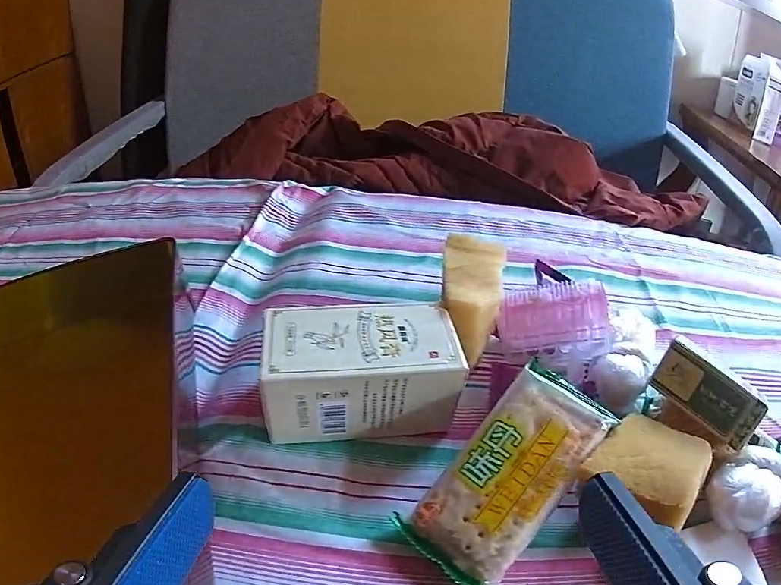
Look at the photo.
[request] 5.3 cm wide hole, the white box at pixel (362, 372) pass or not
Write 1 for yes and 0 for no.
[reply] 0
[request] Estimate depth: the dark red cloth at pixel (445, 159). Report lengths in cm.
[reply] 53.0 cm
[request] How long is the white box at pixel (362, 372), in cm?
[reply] 9.7 cm
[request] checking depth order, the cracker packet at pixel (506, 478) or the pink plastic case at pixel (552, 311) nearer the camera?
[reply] the cracker packet
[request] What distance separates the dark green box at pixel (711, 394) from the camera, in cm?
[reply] 21.2 cm
